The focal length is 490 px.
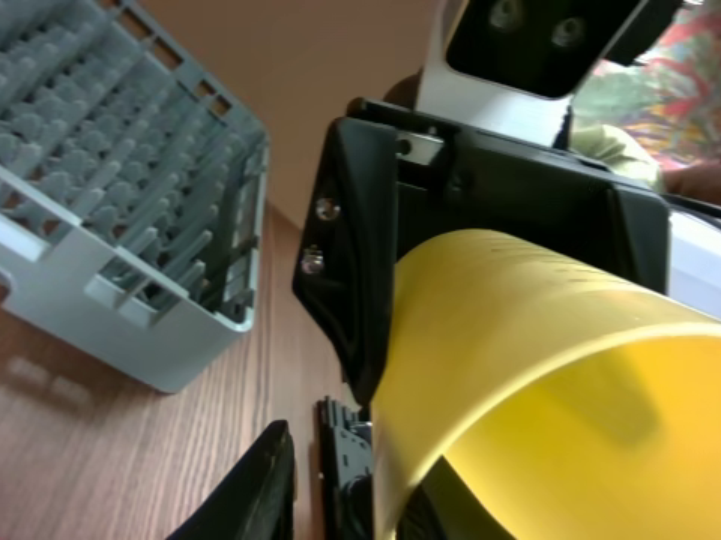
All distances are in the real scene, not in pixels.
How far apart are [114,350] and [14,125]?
0.824 ft

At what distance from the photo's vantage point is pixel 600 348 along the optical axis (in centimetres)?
6.5

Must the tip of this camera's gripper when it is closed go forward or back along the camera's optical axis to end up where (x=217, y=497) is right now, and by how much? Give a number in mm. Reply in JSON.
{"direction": "back", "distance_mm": 31}

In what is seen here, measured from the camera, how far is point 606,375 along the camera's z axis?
0.114 meters

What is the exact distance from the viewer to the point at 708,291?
331mm

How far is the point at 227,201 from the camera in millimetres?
630

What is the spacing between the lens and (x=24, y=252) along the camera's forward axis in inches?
13.39

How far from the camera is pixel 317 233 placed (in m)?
0.154

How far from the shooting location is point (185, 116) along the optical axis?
0.712 m

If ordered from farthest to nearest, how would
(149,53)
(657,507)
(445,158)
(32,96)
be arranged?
(149,53) → (32,96) → (445,158) → (657,507)

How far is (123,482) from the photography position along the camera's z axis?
36.1 cm

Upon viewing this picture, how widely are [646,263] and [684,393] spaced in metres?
0.050

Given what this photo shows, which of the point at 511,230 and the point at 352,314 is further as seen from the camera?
the point at 511,230

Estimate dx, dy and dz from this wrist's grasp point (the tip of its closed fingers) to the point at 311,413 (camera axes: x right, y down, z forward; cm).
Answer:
(-5.7, 14.4, 50.8)

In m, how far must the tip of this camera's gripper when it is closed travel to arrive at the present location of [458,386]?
0.032

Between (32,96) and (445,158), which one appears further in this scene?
(32,96)

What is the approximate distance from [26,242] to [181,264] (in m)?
0.171

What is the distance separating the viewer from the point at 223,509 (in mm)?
60

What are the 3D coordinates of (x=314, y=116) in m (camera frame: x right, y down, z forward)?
(-0.076, -0.254, 0.803)

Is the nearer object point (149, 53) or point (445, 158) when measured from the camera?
point (445, 158)

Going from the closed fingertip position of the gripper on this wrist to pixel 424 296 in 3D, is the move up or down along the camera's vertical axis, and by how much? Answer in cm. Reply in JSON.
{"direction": "up", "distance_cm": 2.8}

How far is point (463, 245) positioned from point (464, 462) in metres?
0.057

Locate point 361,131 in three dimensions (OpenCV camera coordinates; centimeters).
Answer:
(0.0, -3.9, 13.7)

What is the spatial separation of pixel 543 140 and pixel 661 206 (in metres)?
0.046

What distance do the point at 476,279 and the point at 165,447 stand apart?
393 mm

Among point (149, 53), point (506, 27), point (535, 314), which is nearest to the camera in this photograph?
point (535, 314)

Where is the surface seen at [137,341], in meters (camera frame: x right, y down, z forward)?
(-0.186, 0.059, 0.399)
